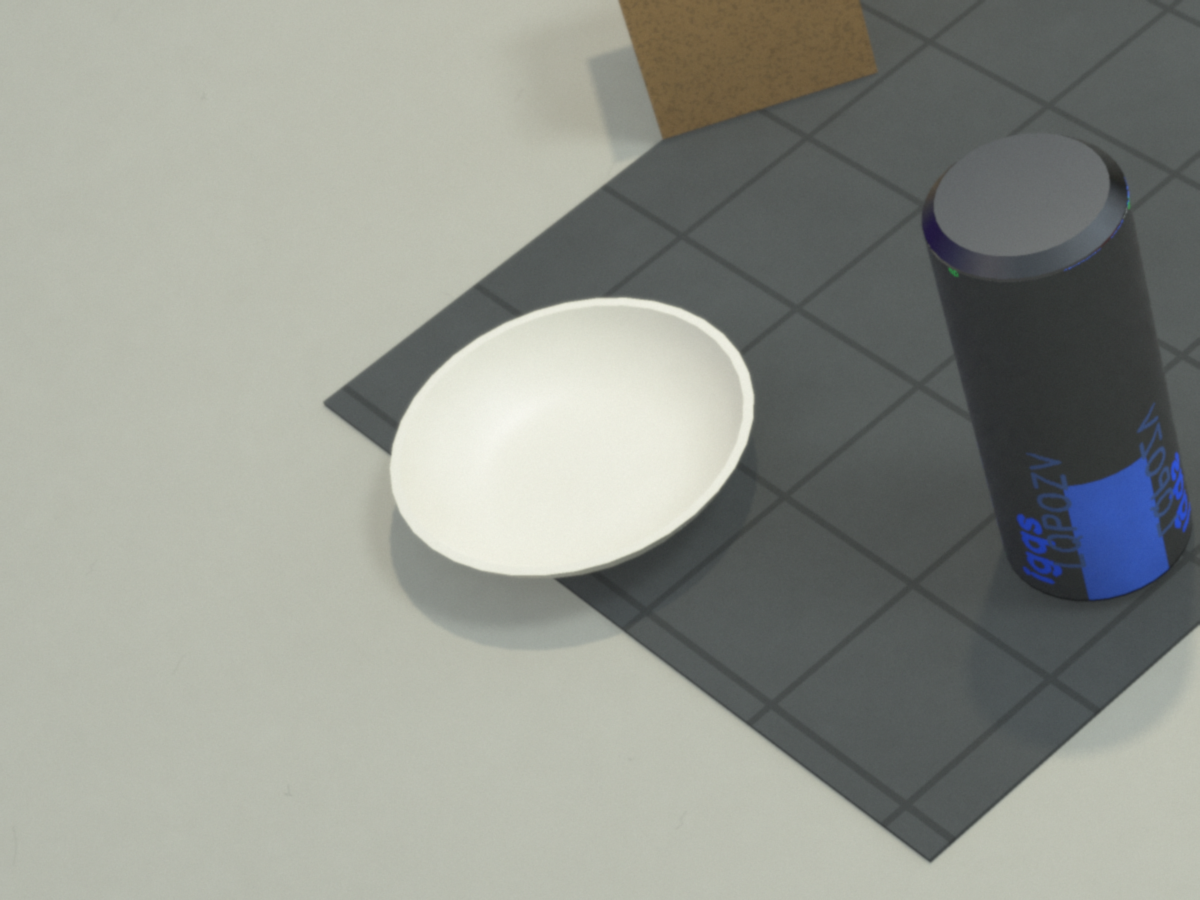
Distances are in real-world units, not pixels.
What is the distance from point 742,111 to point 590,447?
0.492 ft

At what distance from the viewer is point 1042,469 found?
0.944m

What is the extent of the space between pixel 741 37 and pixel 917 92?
6.0cm

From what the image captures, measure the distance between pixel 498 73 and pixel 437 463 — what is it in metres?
0.194

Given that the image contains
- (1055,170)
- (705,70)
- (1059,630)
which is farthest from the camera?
(705,70)

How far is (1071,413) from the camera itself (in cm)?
92.7

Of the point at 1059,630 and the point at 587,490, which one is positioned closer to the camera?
the point at 1059,630

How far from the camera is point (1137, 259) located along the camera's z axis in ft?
2.999

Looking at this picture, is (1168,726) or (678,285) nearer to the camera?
(1168,726)

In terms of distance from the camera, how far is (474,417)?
1.082 metres

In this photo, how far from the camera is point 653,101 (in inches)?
45.31

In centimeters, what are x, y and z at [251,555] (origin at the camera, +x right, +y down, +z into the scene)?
(-10.6, 3.2, 108.3)

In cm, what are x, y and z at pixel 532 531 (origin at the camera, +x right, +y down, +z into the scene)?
(-2.0, 2.4, 105.2)

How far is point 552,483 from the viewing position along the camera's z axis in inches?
41.87

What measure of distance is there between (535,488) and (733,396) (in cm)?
6.6

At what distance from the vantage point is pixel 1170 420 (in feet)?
3.143

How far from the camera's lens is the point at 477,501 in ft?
3.493
